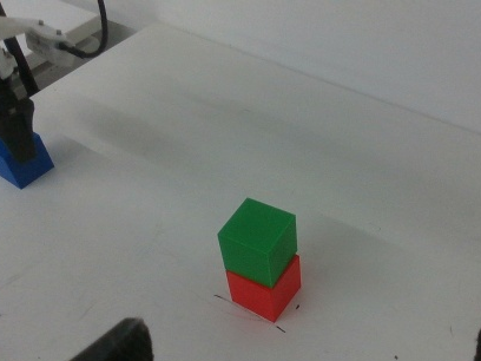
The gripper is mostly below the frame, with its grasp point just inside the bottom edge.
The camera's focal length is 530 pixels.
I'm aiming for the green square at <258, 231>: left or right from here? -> left
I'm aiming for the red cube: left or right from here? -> left
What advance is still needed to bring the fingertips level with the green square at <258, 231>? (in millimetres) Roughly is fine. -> 321 mm
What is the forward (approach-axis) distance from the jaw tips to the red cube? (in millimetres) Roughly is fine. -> 334 mm
